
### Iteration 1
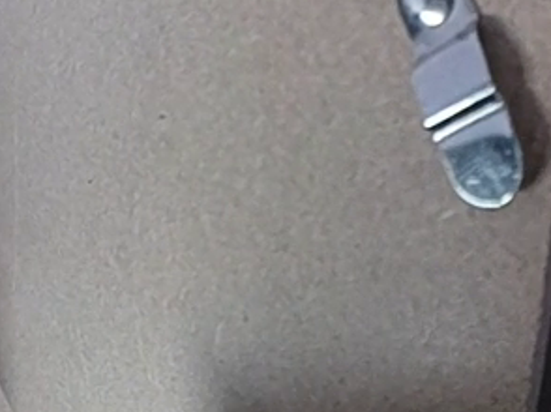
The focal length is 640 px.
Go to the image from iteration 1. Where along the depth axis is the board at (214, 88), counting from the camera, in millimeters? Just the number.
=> 107

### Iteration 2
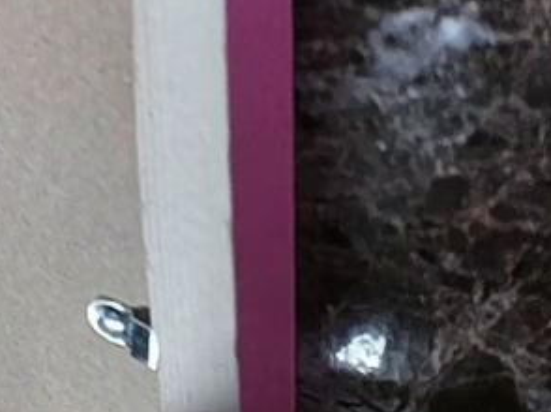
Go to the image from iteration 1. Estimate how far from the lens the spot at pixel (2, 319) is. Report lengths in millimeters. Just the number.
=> 241
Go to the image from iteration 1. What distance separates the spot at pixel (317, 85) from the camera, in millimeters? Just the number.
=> 87
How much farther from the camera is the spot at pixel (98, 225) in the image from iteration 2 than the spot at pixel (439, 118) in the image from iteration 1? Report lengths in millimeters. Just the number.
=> 43
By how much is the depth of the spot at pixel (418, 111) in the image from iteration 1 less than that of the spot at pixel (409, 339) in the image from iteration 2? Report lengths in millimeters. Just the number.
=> 21
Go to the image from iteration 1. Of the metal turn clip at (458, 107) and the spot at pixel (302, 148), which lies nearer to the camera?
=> metal turn clip at (458, 107)
